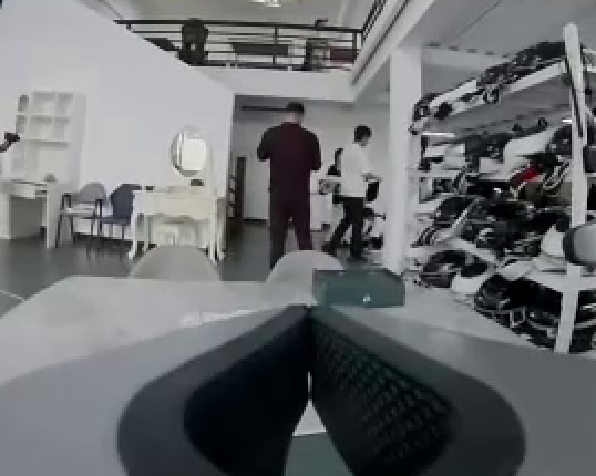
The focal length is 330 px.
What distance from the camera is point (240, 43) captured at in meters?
5.201

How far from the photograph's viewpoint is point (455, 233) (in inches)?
81.07

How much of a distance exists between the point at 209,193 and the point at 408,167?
2.229m

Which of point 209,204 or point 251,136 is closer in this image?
point 209,204

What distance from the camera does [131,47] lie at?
146.69 inches

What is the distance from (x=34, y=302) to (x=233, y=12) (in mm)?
9397

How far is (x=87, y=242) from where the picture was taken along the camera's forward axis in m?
4.167

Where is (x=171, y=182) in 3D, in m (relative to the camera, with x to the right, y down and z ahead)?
(-1.620, -0.658, 4.095)

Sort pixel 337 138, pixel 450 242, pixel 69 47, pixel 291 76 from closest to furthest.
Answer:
pixel 450 242 → pixel 69 47 → pixel 291 76 → pixel 337 138

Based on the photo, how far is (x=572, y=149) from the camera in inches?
40.77

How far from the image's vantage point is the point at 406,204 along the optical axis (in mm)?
3101

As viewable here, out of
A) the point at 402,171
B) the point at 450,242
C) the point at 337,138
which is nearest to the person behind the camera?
the point at 450,242

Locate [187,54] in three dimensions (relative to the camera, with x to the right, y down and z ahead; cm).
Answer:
(-215.8, -338.2, 546.3)

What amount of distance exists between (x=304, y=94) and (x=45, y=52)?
408.8cm

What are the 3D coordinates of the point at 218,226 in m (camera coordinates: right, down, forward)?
(-0.951, -0.113, 3.984)

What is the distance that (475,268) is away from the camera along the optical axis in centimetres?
209.3

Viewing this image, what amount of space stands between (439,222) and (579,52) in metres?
1.597

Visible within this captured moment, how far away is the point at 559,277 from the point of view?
46.53 inches

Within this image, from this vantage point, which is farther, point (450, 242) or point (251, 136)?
point (251, 136)

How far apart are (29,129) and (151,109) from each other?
179.4 centimetres

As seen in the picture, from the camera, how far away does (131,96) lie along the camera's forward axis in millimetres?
3853

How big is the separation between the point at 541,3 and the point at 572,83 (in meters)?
2.088

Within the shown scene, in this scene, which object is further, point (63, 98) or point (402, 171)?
point (63, 98)
